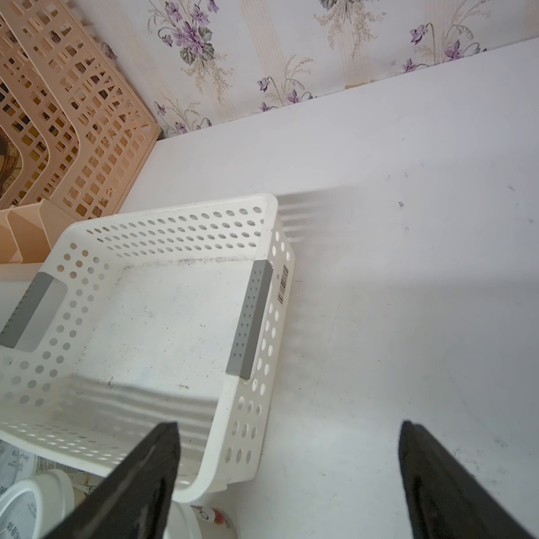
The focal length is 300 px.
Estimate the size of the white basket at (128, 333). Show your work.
Real span ≈ 22.3 cm
Edges: (96, 473), (185, 206)
Apparent span = √((185 − 96)² + (473 − 206)²) = 281 px
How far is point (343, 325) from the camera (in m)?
0.269
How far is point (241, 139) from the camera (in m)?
0.487
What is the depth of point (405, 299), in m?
0.260
